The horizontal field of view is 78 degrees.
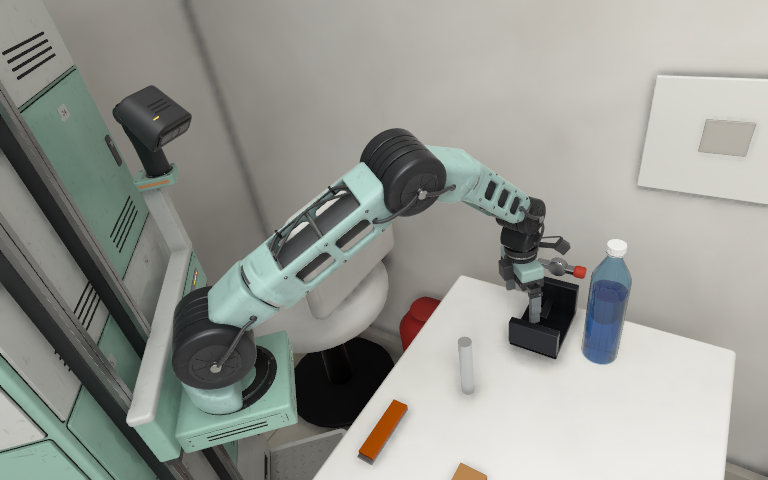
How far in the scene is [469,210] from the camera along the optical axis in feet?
4.602

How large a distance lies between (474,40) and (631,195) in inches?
20.21

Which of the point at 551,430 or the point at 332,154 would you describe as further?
the point at 332,154

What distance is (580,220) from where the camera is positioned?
1.222 metres

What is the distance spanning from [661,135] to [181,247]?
1.022 metres

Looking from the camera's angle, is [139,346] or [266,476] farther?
[266,476]

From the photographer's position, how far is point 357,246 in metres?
0.706

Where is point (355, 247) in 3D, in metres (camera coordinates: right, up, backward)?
(-0.042, -0.011, -0.706)

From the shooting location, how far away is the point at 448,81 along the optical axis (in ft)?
3.953

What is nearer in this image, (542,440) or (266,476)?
(542,440)

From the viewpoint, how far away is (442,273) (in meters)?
1.621

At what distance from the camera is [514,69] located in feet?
3.598

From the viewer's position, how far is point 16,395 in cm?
52.6

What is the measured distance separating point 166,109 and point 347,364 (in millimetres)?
1272

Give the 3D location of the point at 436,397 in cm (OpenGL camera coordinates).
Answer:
(10.5, -31.5, -95.5)

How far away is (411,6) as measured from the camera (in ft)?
3.762

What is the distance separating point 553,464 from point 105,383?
710 millimetres

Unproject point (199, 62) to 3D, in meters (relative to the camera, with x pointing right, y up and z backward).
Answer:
(-0.637, 0.612, -1.649)

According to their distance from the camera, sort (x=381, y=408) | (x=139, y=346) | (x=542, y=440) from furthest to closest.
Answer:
(x=381, y=408), (x=542, y=440), (x=139, y=346)

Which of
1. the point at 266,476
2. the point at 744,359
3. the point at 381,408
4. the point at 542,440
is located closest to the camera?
the point at 542,440

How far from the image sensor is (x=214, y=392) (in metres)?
0.722

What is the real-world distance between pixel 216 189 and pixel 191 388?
123.4cm

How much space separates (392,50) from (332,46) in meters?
0.199
